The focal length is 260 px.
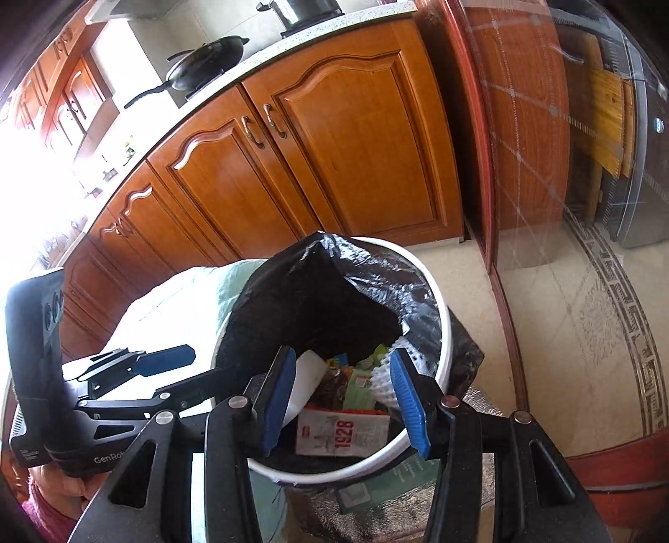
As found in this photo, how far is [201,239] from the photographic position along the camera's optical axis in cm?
92.3

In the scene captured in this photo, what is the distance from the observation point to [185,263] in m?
1.050

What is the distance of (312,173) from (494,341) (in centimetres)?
68.4

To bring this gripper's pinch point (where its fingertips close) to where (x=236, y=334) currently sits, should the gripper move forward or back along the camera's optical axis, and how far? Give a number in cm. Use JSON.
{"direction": "forward", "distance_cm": 10.3}

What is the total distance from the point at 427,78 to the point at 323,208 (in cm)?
49.1

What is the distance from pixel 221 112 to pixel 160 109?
1.954 ft

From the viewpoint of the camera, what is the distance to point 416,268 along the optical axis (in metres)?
0.177

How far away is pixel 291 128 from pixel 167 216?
2.080ft

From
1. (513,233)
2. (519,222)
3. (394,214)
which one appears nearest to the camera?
(519,222)

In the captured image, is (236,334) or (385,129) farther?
(385,129)

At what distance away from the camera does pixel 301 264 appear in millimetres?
246

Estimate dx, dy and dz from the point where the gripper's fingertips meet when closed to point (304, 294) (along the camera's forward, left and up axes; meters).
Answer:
(0.134, 0.037, 0.029)

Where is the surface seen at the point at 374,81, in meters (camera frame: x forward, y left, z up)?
(0.456, -0.080, 0.481)

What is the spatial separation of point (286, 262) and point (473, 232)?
0.784 m

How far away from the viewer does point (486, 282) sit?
2.316 feet

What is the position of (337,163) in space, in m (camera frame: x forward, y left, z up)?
(0.649, 0.007, 0.339)

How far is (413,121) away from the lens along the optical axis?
0.525 m

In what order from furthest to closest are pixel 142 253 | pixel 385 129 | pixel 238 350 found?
pixel 142 253 → pixel 385 129 → pixel 238 350

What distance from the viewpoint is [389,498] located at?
266 mm

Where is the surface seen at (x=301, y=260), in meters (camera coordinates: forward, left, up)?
(0.244, 0.036, 0.025)

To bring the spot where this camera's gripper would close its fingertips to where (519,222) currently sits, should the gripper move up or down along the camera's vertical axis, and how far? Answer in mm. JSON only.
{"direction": "up", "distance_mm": 159}

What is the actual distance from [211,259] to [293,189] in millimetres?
530

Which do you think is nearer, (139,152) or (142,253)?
(139,152)

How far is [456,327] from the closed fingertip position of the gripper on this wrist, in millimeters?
88

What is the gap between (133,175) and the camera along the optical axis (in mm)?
674

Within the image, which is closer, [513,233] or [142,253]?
[513,233]

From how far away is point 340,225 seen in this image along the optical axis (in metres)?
0.820
